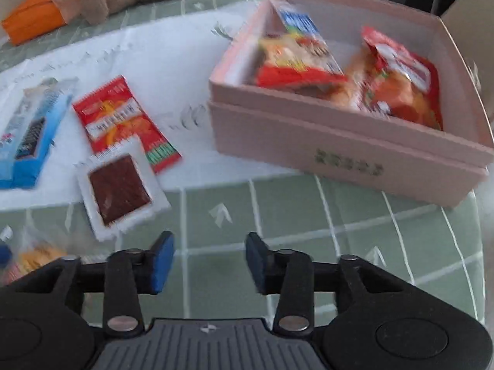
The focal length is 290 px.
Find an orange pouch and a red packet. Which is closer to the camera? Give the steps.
Orange pouch: pixel (34, 14), depth ≈ 41.9 cm
Red packet: pixel (123, 121), depth ≈ 24.6 cm
Comparison: 24.6 < 41.9
Answer: red packet
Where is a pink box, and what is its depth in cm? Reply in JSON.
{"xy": [341, 137], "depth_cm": 15.6}
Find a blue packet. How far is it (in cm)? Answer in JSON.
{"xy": [28, 133], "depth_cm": 25.8}
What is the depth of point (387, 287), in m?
0.067
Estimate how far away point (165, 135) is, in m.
0.242
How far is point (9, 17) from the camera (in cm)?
41.8
